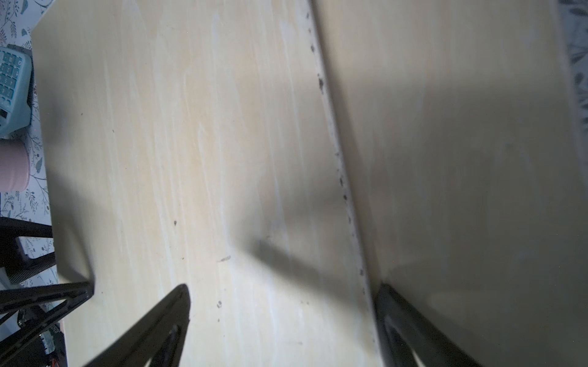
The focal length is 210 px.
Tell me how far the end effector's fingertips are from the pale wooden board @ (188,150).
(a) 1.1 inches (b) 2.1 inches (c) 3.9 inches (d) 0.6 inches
(c)
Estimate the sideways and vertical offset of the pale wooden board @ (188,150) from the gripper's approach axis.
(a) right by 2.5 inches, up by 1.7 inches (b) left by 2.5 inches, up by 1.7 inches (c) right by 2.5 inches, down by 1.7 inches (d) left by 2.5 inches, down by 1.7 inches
(b)
